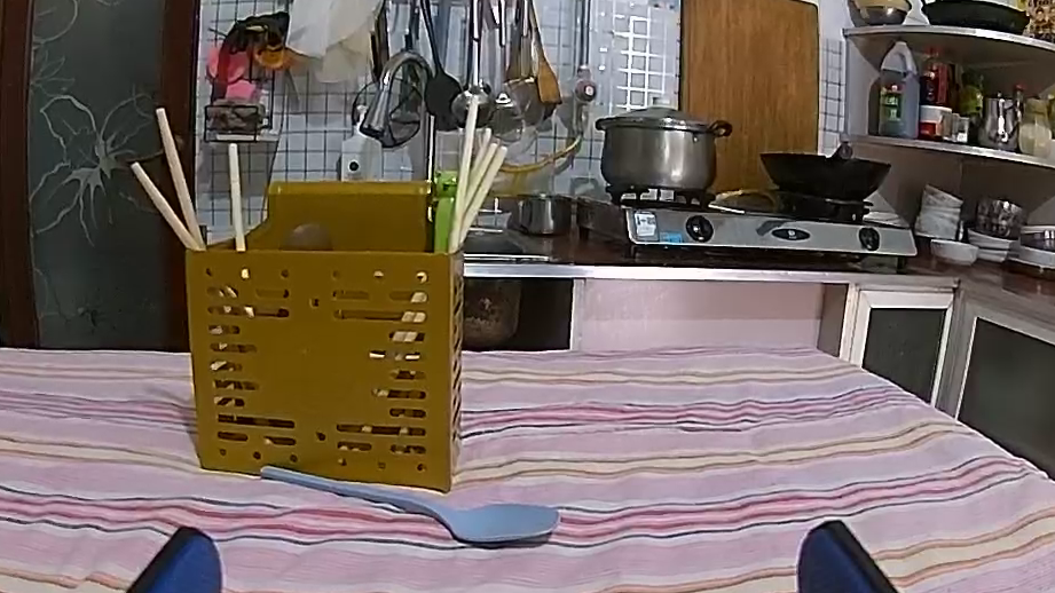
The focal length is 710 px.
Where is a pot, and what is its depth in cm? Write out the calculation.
Location: (664, 155)
Edges: (601, 151), (715, 157)
Span in the image = sqrt((715 - 601)^2 + (157 - 151)^2) = 114 px
True span ≈ 23.9 cm
Distance = focal length * true span / span in the image = 710 * 23.9 / 114 = 148.9 cm
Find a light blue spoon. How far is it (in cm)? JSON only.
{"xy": [430, 504], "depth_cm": 34.2}
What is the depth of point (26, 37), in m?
1.436
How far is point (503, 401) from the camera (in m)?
0.498
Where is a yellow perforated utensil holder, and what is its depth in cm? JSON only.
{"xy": [327, 366], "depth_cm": 37.0}
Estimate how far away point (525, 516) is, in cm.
33.7
